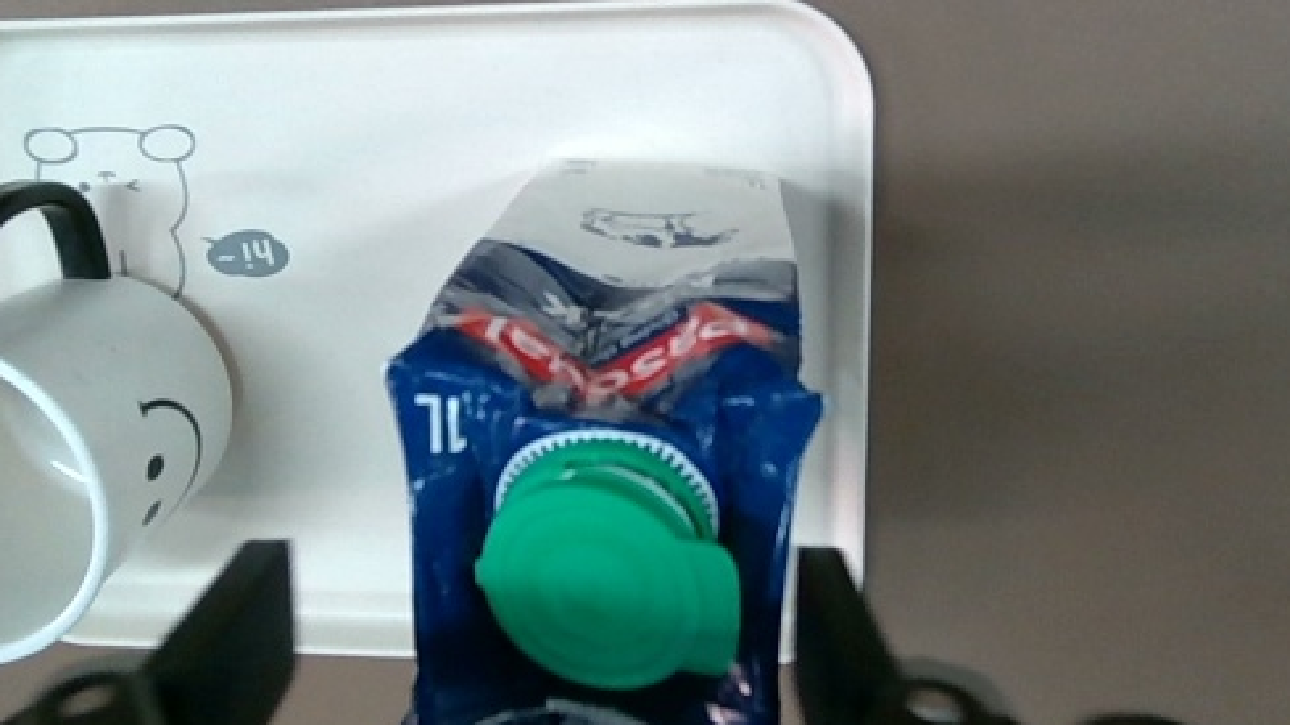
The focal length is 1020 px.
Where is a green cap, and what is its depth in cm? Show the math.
Location: (608, 581)
Edge pixels: (581, 430), (627, 690)
Size in the image = √((627 - 581)² + (690 - 430)²) = 264 px
True size ≈ 3.6 cm
Distance from the camera = focal length × true size / size in the image = 1020 × 3.6 / 264 = 13.9 cm
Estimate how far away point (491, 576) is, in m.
0.144
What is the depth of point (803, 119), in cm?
30.9
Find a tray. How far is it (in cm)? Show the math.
Location: (291, 170)
Edge pixels: (389, 7), (410, 653)
Size in the image = √((410 - 389)² + (653 - 7)²) = 646 px
True size ≈ 22.5 cm
Distance from the camera = focal length × true size / size in the image = 1020 × 22.5 / 646 = 35.5 cm
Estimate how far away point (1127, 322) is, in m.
0.321
